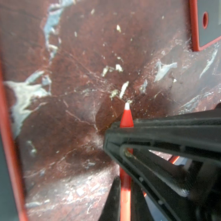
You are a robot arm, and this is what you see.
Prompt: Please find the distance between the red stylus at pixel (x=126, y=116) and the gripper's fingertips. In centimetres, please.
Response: Roughly 4.9 cm.

